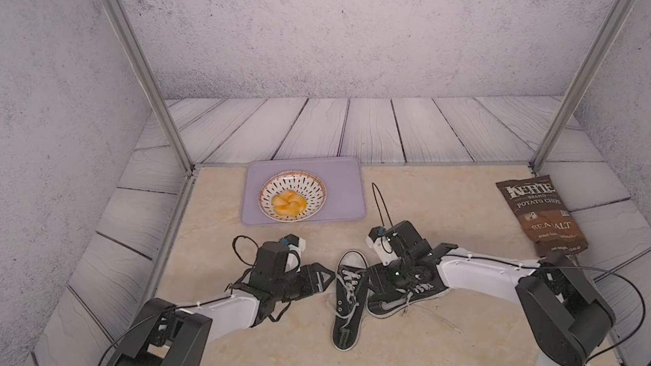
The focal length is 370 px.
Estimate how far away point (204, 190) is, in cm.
119.2
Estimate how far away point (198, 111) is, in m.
1.108
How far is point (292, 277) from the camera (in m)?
0.803
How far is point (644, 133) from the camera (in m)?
0.828
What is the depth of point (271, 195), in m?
1.128
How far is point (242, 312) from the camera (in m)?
0.620
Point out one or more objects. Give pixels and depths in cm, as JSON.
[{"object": "lavender tray", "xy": [312, 188], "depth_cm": 115.2}, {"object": "yellow bread roll", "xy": [287, 204], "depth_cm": 108.2}, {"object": "brown potato chips bag", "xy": [554, 234], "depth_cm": 102.1}, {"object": "patterned ceramic bowl", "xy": [287, 196], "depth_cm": 110.6}]
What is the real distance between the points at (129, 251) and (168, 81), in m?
0.474
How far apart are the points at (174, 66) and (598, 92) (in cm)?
113.3
